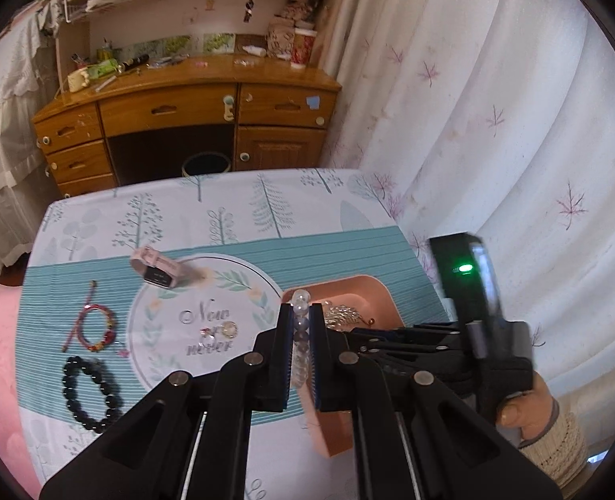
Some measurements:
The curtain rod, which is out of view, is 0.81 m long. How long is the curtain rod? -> The curtain rod is 0.81 m long.
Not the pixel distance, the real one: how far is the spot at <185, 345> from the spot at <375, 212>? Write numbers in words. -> thirty-seven centimetres
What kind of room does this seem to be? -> A bedroom or similar home room
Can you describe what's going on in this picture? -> A gripper holds a strand of pale beads over a peach tray, with bracelets, rings and a pink watch laid out on a patterned surface and a wooden desk behind.
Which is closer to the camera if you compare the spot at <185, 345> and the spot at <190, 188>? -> the spot at <185, 345>
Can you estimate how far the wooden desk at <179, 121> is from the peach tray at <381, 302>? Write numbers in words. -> seventy-nine centimetres
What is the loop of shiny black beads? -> A beaded bracelet
